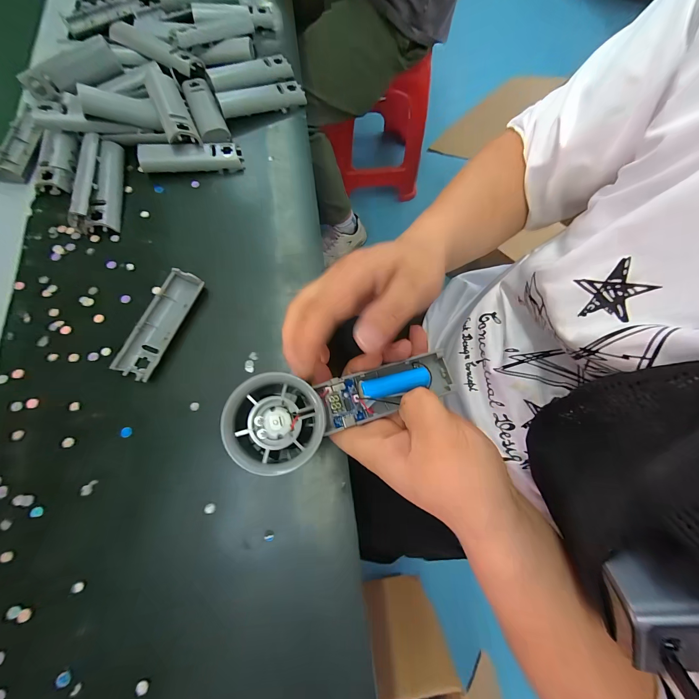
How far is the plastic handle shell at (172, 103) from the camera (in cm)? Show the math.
Endpoints: (151, 62), (185, 142)
Real size ≈ 9.6 cm
Size in the image = √((185 − 151)² + (142 − 62)²) = 87 px
Focal length ≈ 300 px
Distance from the camera = focal length × real size / size in the image = 300 × 9.6 / 87 = 33.1 cm
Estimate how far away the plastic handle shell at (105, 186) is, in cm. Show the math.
Endpoints: (111, 141), (104, 230)
Real size ≈ 9.4 cm
Size in the image = √((111 − 104)² + (230 − 141)²) = 89 px
Distance from the camera = focal length × real size / size in the image = 300 × 9.4 / 89 = 31.7 cm
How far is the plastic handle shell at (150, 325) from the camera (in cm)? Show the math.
Endpoints: (190, 273), (126, 376)
Real size ≈ 11.3 cm
Size in the image = √((190 − 126)² + (376 − 273)²) = 121 px
Distance from the camera = focal length × real size / size in the image = 300 × 11.3 / 121 = 28.0 cm
